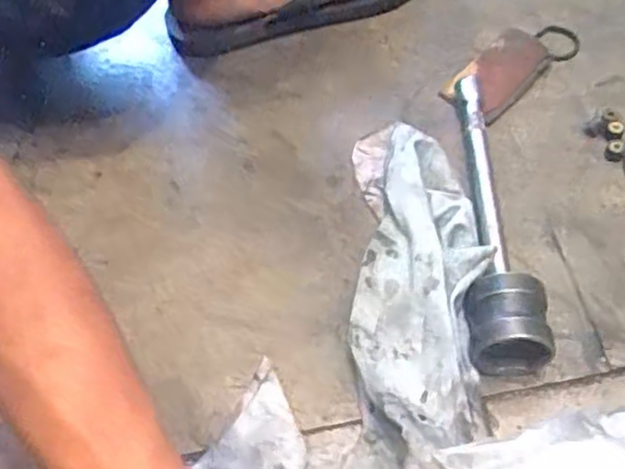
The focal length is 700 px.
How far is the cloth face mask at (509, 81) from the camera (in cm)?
61.1
